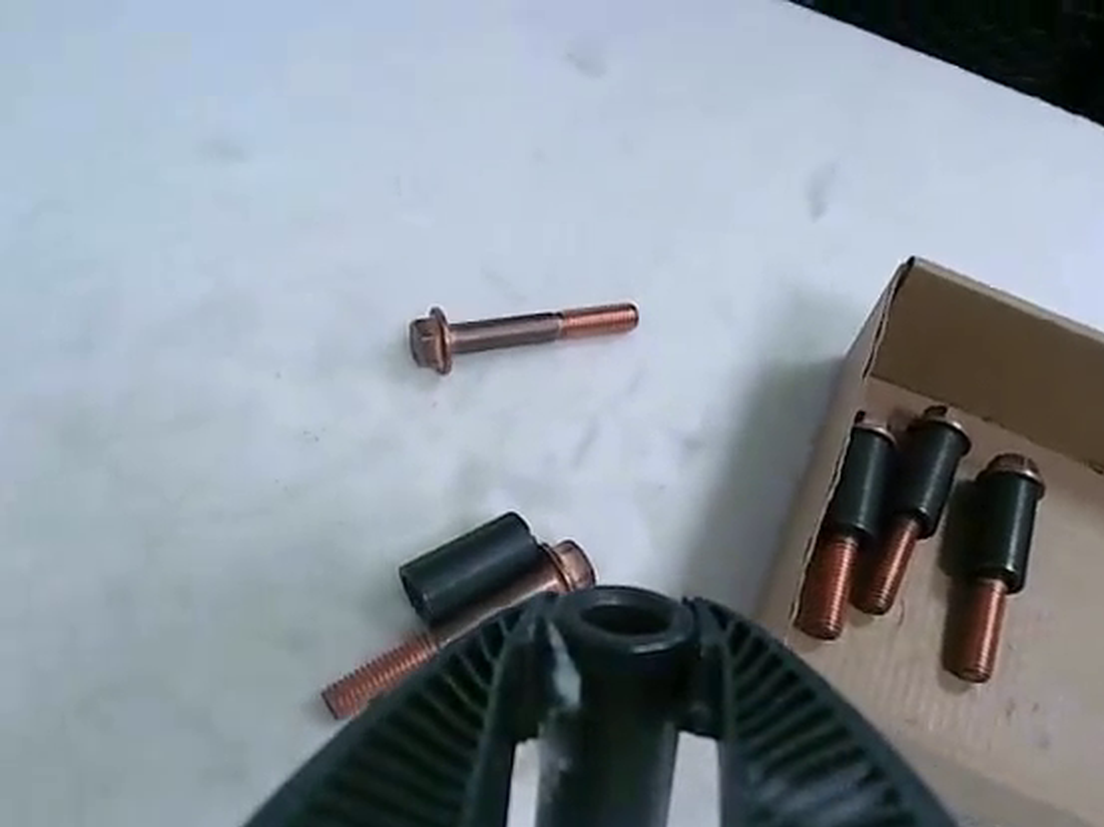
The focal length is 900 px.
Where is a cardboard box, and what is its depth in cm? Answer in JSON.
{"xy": [1081, 380], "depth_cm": 28.0}
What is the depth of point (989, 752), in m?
0.248
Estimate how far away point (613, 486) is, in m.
0.270
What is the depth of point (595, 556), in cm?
25.7
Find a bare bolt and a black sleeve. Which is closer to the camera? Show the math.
Bare bolt: at (526, 330), depth: about 28.2 cm
Black sleeve: at (605, 770), depth: about 12.1 cm
Depths: 12.1 < 28.2
Answer: black sleeve
